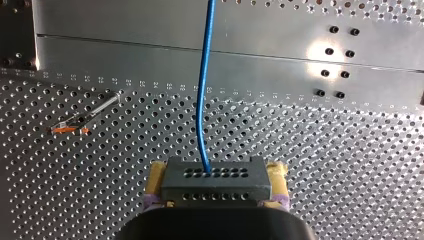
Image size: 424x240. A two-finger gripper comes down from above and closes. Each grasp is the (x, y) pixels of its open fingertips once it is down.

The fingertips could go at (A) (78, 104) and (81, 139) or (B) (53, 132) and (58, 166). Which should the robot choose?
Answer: A

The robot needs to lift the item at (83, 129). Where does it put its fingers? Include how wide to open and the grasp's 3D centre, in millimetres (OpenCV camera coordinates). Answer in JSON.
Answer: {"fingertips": [[62, 96], [94, 145]], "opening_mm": 61, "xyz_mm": [-144, -7, 325]}

